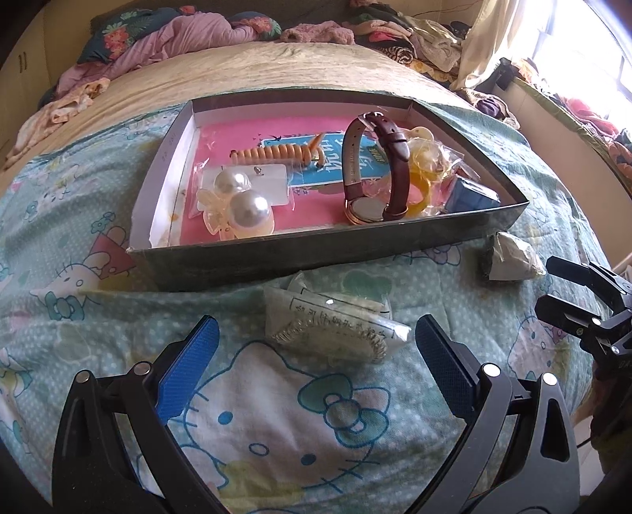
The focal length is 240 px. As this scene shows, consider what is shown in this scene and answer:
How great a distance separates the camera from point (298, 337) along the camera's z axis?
4.34 inches

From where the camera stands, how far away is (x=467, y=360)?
0.069 m

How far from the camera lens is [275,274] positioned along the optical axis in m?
0.123

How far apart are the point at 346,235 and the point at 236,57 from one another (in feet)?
2.797

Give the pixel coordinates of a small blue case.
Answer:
(469, 195)

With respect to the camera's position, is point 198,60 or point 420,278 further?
point 198,60

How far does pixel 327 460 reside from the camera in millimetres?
83

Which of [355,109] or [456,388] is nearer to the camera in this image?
[456,388]

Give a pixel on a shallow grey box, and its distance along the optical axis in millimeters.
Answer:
[316, 253], 118 millimeters

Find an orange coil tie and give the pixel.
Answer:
(276, 154)

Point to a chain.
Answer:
(336, 328)

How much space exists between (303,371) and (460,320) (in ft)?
0.344

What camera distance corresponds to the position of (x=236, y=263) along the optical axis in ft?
0.355

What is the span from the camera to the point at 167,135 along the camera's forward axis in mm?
155

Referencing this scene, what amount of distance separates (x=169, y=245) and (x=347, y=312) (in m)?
0.115

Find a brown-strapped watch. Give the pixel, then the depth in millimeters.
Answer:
(375,169), 202 millimeters

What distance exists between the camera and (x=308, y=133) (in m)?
0.237

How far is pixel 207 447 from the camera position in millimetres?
78

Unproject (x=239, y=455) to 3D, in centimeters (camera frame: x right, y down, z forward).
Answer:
(-3.5, 9.5, 8.0)

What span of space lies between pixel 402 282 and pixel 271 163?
0.415ft

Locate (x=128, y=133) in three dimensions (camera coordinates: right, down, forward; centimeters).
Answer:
(-26.3, -16.7, 23.6)

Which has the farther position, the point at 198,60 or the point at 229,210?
the point at 198,60
